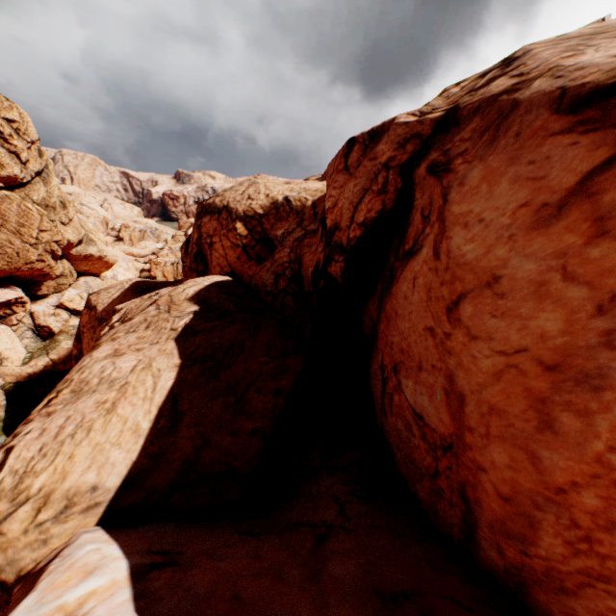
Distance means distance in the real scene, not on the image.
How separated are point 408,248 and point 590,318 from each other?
5.31 metres

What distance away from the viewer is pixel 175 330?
1222 centimetres

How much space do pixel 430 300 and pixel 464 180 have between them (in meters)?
2.73

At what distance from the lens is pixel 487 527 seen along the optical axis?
16.8 ft

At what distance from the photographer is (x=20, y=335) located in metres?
38.8

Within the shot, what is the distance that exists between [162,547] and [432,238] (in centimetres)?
895

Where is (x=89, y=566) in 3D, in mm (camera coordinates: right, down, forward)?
(-3766, 4444, 5297)

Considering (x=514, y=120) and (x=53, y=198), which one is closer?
(x=514, y=120)

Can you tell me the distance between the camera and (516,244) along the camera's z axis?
17.2ft

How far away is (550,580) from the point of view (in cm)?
434

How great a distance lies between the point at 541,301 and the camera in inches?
184

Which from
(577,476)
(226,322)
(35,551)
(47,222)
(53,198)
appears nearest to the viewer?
(577,476)

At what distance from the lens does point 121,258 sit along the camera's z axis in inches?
2266

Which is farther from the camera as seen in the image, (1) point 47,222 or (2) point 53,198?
(2) point 53,198

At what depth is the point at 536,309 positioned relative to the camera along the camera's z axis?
472cm

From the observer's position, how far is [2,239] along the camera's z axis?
32.9m

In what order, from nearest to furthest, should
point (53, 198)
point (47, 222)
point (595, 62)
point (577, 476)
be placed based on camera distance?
point (577, 476), point (595, 62), point (47, 222), point (53, 198)

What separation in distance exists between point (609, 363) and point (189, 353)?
35.1 ft

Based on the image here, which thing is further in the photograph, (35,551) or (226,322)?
(226,322)

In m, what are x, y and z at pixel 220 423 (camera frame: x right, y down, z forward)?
(-2.53, 3.33, 8.93)

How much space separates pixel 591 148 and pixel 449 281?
2.99 m

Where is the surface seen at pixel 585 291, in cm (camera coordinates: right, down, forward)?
(374, -23, 415)

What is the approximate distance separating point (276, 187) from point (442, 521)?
18.3m
